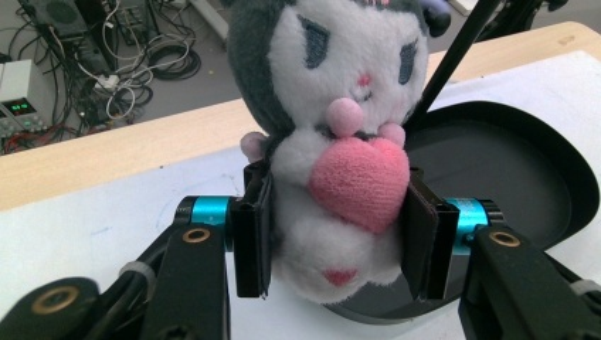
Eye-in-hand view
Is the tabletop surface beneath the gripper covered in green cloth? No, it is not.
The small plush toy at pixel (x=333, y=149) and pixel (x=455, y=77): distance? Roughly 17 inches
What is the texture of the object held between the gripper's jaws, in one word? Fuzzy
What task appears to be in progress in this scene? A gripper is holding a plush toy over or near a dark pan, either placing it there or lifting it away.
